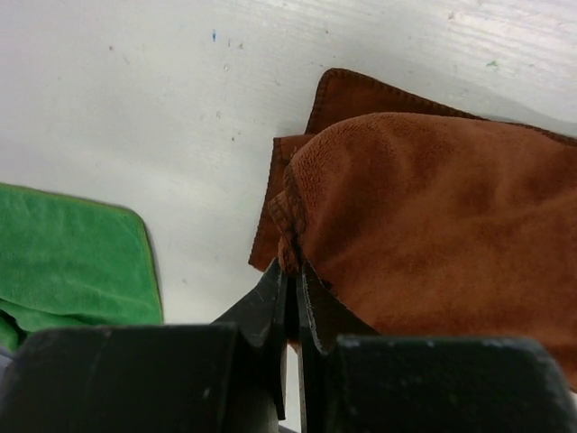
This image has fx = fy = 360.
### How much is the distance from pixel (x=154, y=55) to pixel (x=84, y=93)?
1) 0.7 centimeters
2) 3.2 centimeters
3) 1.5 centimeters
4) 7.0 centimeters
4

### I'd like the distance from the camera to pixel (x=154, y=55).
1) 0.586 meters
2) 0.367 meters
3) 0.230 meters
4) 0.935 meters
3

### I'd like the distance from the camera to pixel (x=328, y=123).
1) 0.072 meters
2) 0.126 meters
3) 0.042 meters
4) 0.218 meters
4

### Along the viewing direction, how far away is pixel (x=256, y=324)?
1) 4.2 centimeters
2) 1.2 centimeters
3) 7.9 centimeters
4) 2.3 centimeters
3

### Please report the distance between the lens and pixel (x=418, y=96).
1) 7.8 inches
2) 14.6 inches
1

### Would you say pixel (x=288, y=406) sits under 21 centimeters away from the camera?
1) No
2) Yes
2

